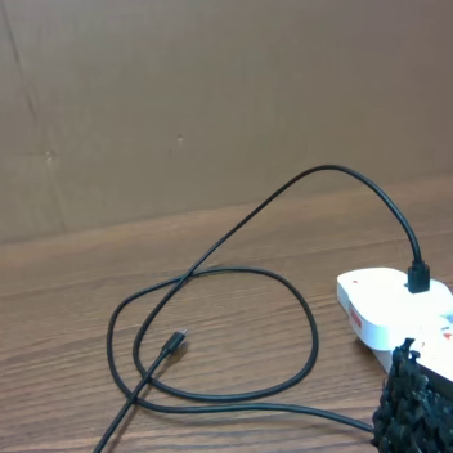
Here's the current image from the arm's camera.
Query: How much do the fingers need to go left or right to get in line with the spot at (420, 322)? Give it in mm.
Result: right: 162 millimeters
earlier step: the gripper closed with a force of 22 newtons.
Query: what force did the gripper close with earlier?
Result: 22 newtons
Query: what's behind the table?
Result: there's a plain, brownish upright panel or wall with a few small marks on it.
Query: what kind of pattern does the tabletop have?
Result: it has a brown wood grain pattern with fine streaks.
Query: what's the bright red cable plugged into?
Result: the cable is actually black, and it's plugged into a white device.
